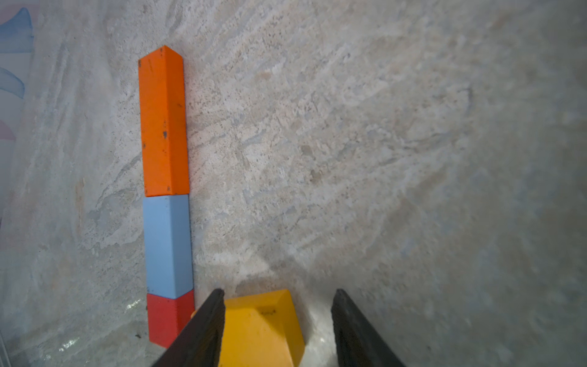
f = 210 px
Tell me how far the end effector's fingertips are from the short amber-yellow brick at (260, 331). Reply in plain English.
Estimated at 1.9 centimetres.
